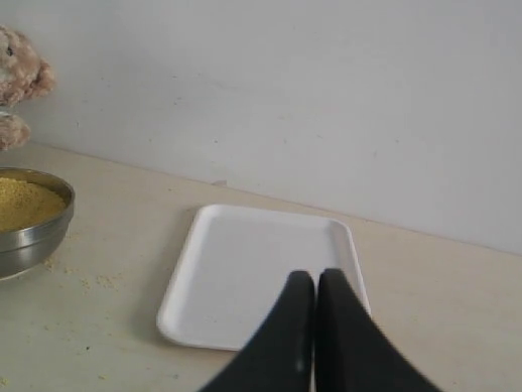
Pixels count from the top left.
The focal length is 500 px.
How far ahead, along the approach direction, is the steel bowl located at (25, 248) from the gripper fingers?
Along the tool axis, the steel bowl located at (25, 248) sits beyond the tool tip by 284 millimetres.

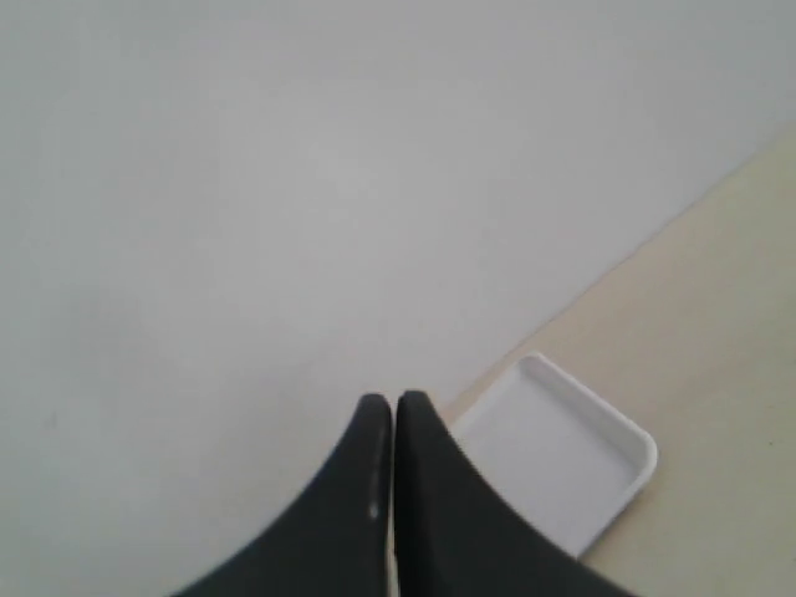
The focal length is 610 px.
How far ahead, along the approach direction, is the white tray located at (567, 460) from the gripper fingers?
Along the tool axis, the white tray located at (567, 460) sits beyond the tool tip by 310 millimetres.

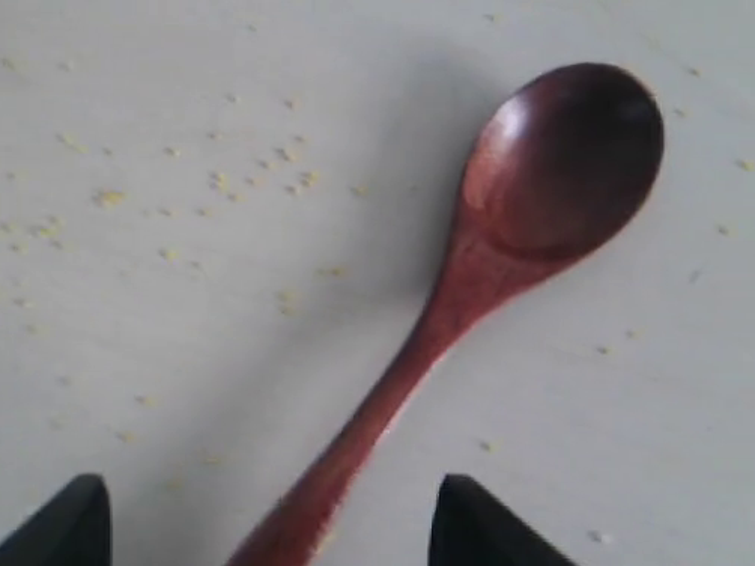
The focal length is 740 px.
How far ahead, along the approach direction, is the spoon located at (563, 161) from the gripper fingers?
Along the tool axis, the spoon located at (563, 161) sits beyond the tool tip by 75 millimetres.

